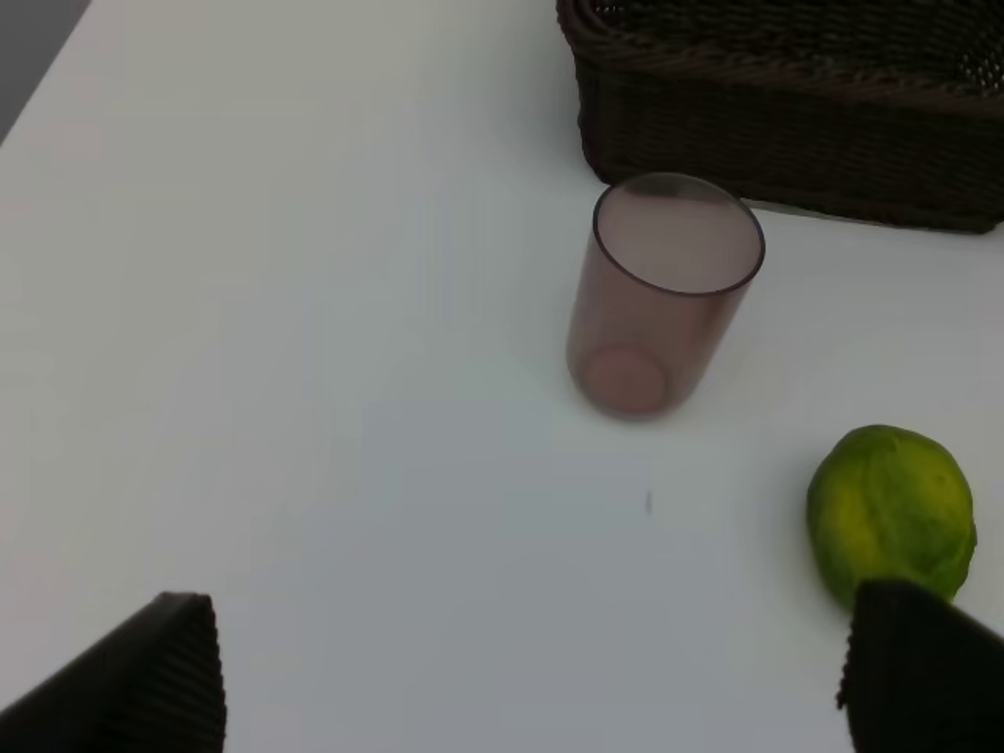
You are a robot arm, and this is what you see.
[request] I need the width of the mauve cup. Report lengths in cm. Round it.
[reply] Best guess: 7 cm.
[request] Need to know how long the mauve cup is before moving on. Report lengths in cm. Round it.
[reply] Somewhere around 11 cm.
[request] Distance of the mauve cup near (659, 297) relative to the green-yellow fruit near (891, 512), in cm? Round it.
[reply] ~12 cm
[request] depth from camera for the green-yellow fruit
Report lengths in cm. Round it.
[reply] The camera is 36 cm from the green-yellow fruit.
